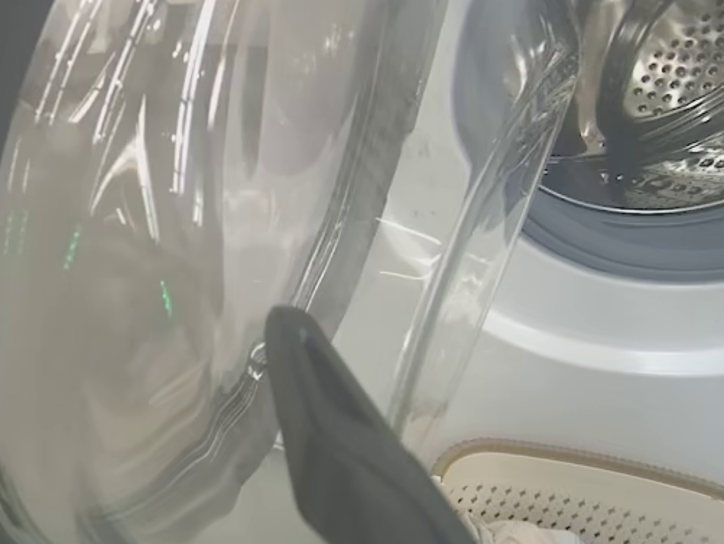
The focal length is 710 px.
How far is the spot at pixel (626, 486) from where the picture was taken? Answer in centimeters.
Around 69.2 cm.
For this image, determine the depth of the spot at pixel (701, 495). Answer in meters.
Somewhere near 0.688 m.
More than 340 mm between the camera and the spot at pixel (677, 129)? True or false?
True
